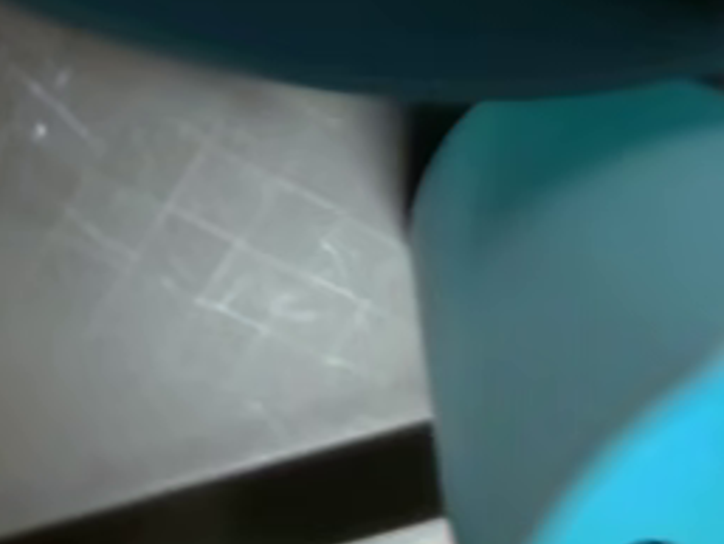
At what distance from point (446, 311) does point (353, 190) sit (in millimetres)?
42

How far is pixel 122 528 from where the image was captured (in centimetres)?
17.2

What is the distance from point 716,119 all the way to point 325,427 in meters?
0.10

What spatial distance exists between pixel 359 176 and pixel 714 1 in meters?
0.07

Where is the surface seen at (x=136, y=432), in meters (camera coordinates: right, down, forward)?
(-0.039, 0.028, 0.165)

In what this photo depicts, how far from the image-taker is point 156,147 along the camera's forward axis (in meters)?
0.14

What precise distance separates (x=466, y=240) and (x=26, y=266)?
0.238ft

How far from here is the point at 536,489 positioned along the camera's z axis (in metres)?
0.07

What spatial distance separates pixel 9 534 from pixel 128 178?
74 mm

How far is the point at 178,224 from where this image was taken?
14.7cm

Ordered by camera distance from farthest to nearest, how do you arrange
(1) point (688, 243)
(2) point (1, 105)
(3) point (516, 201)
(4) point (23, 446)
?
(4) point (23, 446)
(2) point (1, 105)
(3) point (516, 201)
(1) point (688, 243)

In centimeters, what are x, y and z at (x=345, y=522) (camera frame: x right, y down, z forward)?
(-0.3, 4.6, 17.1)

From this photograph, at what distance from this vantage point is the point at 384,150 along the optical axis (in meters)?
0.14

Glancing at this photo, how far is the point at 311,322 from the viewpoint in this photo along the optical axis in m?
0.16

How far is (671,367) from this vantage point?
0.07 m

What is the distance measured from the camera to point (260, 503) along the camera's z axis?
0.17 meters

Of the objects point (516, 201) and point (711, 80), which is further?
point (711, 80)

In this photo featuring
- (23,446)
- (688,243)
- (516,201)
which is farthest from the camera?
(23,446)

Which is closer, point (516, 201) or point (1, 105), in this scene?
point (516, 201)

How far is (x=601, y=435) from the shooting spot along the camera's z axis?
0.234 ft

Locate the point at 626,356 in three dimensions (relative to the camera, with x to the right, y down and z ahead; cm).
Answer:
(2.2, 0.7, 7.5)

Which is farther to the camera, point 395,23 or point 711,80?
point 711,80

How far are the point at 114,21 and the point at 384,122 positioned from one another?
67mm
